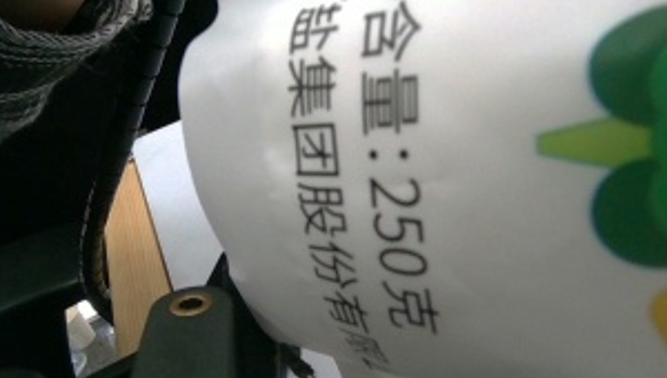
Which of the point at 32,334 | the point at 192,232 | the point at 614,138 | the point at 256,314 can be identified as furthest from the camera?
the point at 32,334

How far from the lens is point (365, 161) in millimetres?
60

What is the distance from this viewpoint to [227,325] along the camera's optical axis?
2.96 inches

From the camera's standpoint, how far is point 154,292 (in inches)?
10.32

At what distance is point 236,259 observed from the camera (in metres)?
0.082

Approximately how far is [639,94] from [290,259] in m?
0.050

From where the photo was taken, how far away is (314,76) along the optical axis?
0.208 ft

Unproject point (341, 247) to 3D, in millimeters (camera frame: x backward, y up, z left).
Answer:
(-66, -8, -1)

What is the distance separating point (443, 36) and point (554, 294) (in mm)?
31

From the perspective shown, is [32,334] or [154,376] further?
[32,334]

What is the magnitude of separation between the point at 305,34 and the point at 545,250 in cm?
4.0

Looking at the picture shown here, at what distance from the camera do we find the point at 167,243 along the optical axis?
0.284 meters

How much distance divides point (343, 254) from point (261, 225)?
1.5 centimetres

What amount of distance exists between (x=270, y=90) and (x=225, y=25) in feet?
0.054

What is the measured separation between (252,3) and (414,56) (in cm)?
3.1

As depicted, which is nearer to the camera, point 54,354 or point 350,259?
point 350,259

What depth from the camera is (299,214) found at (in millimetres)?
69

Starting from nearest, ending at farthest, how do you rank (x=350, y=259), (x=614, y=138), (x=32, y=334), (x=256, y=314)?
(x=614, y=138)
(x=350, y=259)
(x=256, y=314)
(x=32, y=334)

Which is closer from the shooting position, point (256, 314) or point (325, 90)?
point (325, 90)

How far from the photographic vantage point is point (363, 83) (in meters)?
0.059

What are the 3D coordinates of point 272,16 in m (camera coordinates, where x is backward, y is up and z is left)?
(-0.070, 0.025, 0.009)

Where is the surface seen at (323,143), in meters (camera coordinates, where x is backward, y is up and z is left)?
(-0.064, 0.006, 0.001)

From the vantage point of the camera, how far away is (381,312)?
6.7cm
